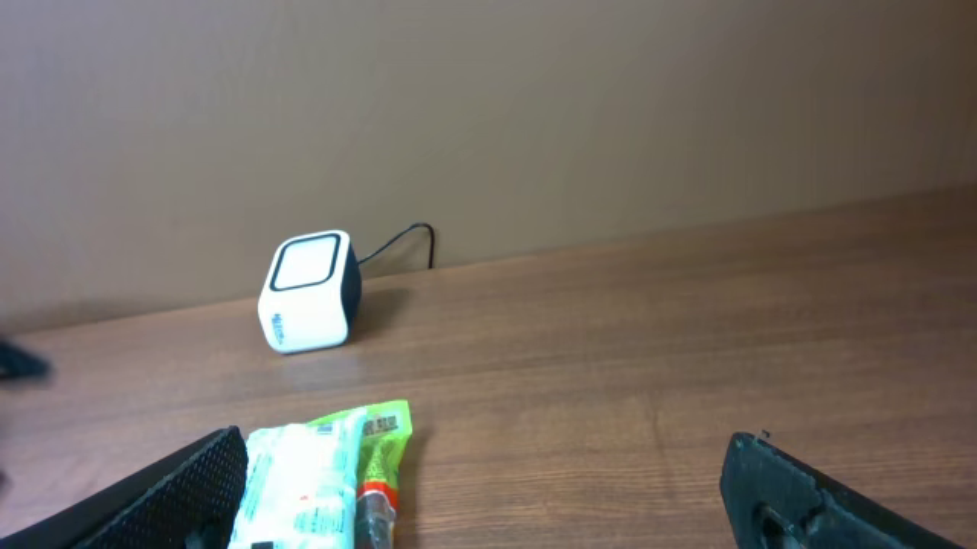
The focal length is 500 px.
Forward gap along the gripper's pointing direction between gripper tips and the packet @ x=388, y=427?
Measured along the approach axis, the fingertips are short of the packet @ x=388, y=427 by 7.8 inches.
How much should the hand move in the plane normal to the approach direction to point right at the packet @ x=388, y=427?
The sideways and vertical offset from the gripper's axis to the packet @ x=388, y=427 is 2.7 inches left and 6.8 inches down.
